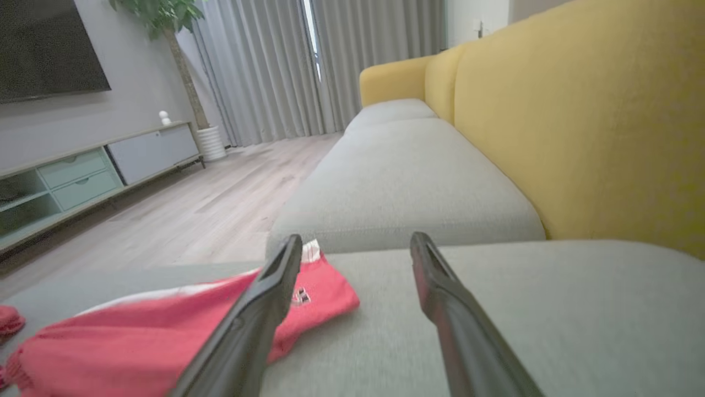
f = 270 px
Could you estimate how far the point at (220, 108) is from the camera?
351.8 centimeters.
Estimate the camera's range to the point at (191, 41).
313.3 centimeters.
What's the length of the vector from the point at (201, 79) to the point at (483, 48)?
346.9 centimeters.
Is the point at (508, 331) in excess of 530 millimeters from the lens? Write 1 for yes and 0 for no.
0
